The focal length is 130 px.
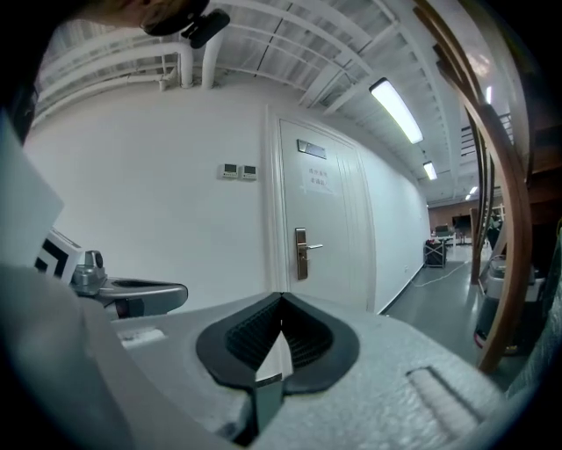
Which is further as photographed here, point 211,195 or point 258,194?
point 258,194

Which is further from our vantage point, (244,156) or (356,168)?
(356,168)

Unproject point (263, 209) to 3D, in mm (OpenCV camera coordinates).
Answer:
(-100, -83, 734)

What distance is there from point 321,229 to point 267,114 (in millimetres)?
927

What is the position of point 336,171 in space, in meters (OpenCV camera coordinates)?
(0.466, -0.448, 1.041)

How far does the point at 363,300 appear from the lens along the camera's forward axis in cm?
105.6

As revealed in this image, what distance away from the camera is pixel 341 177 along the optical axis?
1.056m

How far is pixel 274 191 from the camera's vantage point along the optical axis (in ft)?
2.509

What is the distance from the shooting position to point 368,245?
1.130 meters

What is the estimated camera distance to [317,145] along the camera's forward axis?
98.1 centimetres

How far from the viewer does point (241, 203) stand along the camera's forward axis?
26.97 inches

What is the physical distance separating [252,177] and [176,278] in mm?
646

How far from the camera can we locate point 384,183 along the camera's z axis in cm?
146.8

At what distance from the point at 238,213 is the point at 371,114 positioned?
1.972 meters

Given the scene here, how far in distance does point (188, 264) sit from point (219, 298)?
8.92 inches

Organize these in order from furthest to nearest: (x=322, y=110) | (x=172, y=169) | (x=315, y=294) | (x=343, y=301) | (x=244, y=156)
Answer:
(x=322, y=110), (x=343, y=301), (x=315, y=294), (x=244, y=156), (x=172, y=169)

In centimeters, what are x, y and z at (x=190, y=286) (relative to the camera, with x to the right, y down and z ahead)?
(-43.5, 29.5, 53.2)

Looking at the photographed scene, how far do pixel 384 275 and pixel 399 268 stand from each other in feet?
1.932

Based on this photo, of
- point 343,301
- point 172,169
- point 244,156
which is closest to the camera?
point 172,169

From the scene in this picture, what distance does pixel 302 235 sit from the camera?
823mm

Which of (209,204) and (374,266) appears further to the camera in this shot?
(374,266)

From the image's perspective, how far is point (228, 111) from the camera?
0.688 metres

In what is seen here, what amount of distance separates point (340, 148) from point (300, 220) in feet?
2.833
